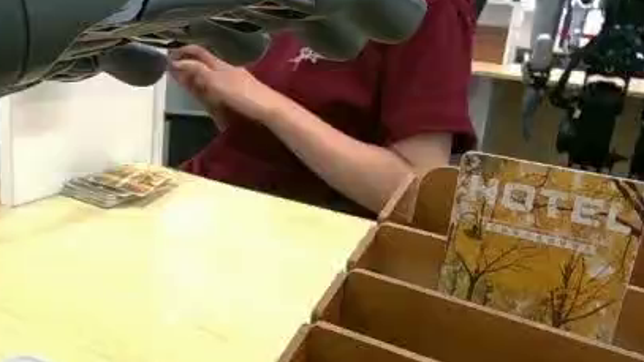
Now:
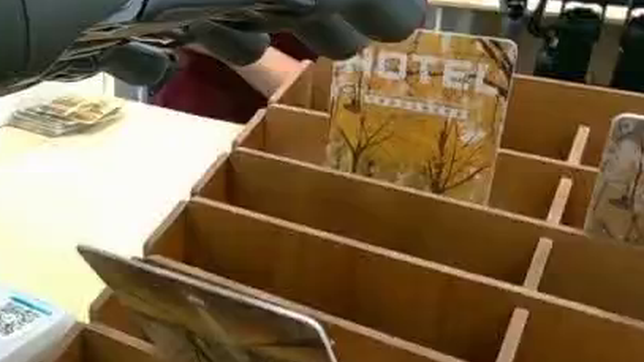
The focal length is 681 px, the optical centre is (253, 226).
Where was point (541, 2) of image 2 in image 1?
[564, 74]
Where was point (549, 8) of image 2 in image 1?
[572, 80]
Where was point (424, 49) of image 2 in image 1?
[554, 184]
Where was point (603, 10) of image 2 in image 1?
[626, 84]
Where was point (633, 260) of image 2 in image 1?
out of view
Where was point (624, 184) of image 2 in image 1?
out of view
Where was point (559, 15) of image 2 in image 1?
[582, 87]
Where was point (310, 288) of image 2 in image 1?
out of view
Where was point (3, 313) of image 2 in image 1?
out of view
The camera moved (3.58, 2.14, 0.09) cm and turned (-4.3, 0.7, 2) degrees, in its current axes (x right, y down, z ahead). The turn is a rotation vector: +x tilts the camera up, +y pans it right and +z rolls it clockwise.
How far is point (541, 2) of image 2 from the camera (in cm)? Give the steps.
Same point in image 1: (564, 74)
Lens distortion: small
Without the rotation = (564, 74) rotated by (4.3, -0.7, -2) degrees = (554, 9)
Parallax in x = 554 − 541 = 13 px
Pixels from centre = 554 − 253 = 301 px
Depth = (focal length × move right − pixels from centre × move ahead) ÷ parallax = (681 × 3.58 − 301 × 0.09) ÷ 13 = (2437.98 − 27.09) ÷ 13 = 2410.89 ÷ 13 = 185.5 cm
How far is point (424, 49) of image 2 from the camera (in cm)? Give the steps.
Same point in image 1: (554, 184)
Lens distortion: small
Without the rotation = (554, 184) rotated by (4.3, -0.7, -2) degrees = (544, 122)
Parallax in x = 544 − 424 = 120 px
Pixels from centre = 544 − 253 = 291 px
Depth = (focal length × move right − pixels from centre × move ahead) ÷ parallax = (681 × 3.58 − 291 × 0.09) ÷ 120 = (2437.98 − 26.19) ÷ 120 = 2411.79 ÷ 120 = 20.1 cm
